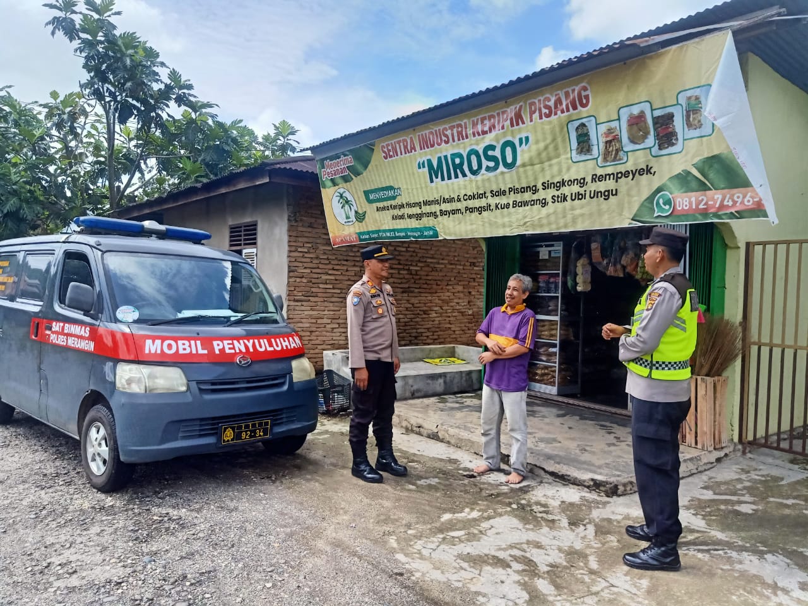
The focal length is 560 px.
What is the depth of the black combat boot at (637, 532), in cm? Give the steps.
Edges: (625, 531), (652, 535)
True size ≈ 17.6 cm
Size in pixels = √((652 − 625)² + (535 − 531)²) = 27 px
Depth = focal length × true size / size in pixels = 560 × 17.6 / 27 = 365.0 cm
